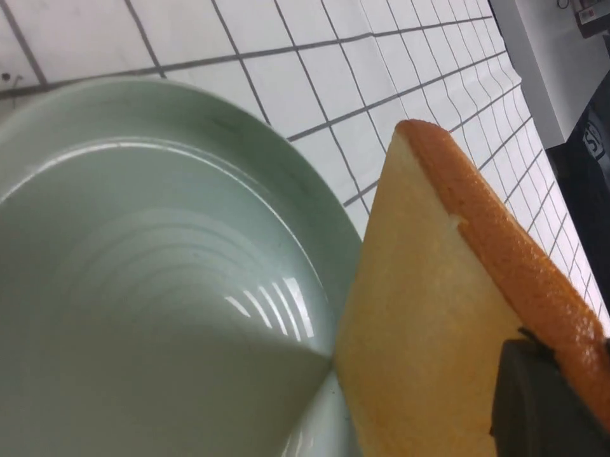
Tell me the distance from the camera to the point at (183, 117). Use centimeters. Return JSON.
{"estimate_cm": 20.5}

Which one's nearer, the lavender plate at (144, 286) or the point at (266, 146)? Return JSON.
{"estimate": null}

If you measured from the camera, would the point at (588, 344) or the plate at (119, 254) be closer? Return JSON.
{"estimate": "point at (588, 344)"}

